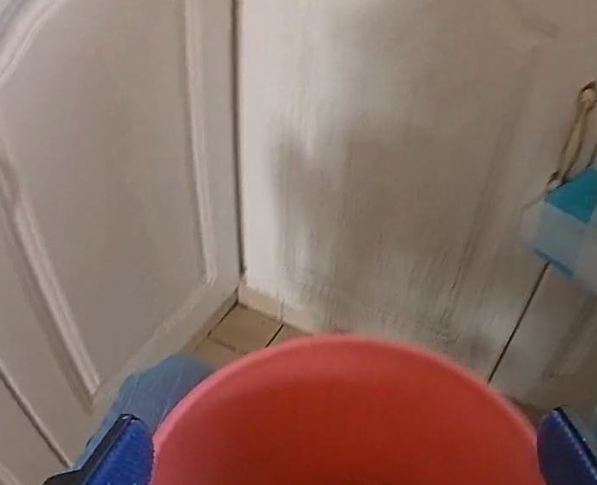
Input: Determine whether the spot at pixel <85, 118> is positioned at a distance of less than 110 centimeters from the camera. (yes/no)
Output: yes
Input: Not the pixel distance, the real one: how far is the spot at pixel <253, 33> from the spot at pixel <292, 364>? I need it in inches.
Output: about 17.1 inches
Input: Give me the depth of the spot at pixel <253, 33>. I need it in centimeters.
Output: about 57.9 centimeters
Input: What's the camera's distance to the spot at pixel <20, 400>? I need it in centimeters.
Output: about 48.0 centimeters
